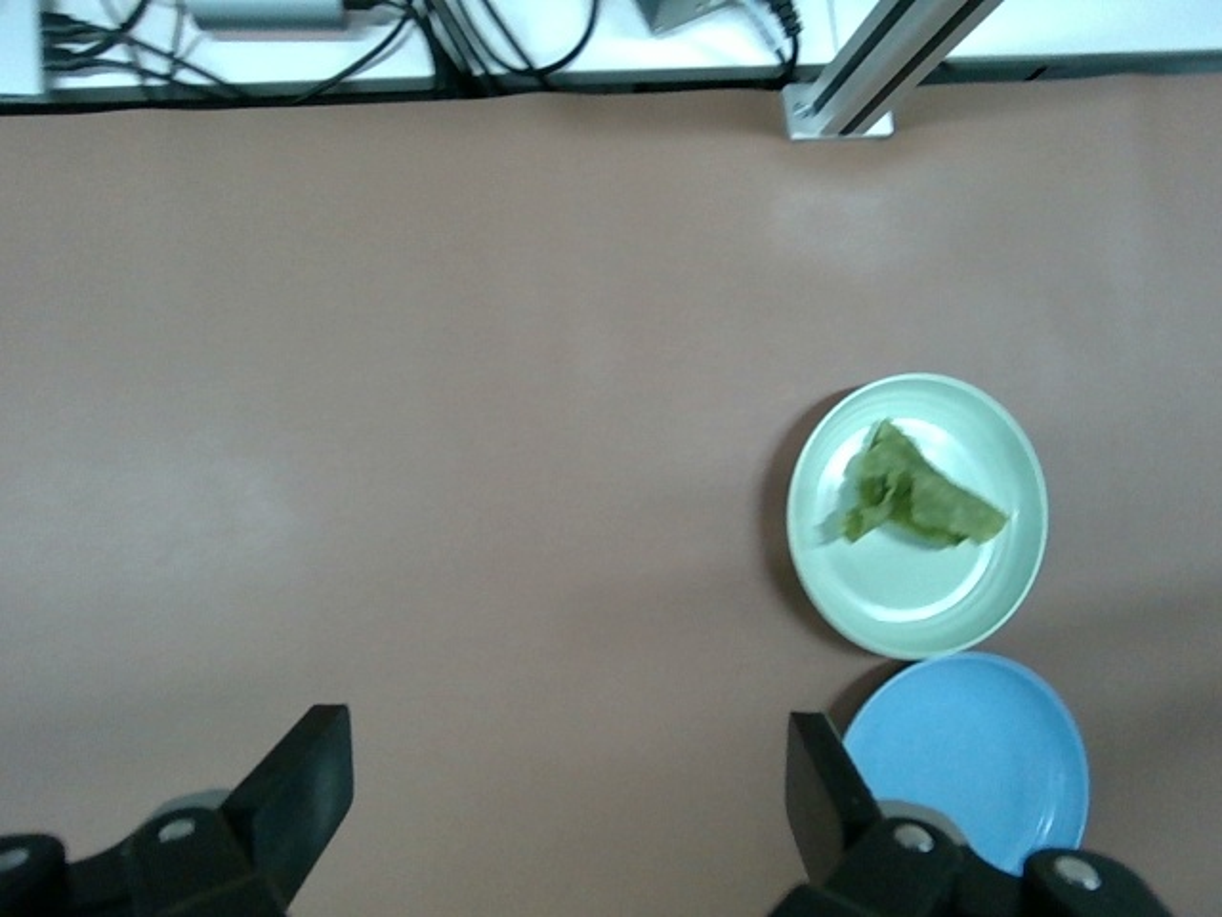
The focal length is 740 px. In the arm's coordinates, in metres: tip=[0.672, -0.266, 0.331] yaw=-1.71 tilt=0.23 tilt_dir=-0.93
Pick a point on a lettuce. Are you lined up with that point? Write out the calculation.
Lettuce: pixel (915, 493)
Spot straight below the gripper: (519, 598)
Error right in the picture ~ 0.265 m
Error up in the picture ~ 0.065 m
Picture right, in the arm's axes = (cos(yaw), sin(yaw)) = (cos(-1.71), sin(-1.71)) = (-0.139, -0.990)
Picture up, in the arm's axes = (-sin(yaw), cos(yaw)) = (0.990, -0.139)
Move = error right * picture right + error up * picture up = 0.265 * (-0.139, -0.990) + 0.065 * (0.990, -0.139) = (0.028, -0.271) m
Goal = tip + move = (0.672, -0.266) + (0.028, -0.271) = (0.700, -0.537) m
Length of the move = sqrt(0.028**2 + (-0.271)**2) = 0.272 m
Lined up (within 0.02 m)? 0.272 >= 0.02, so no
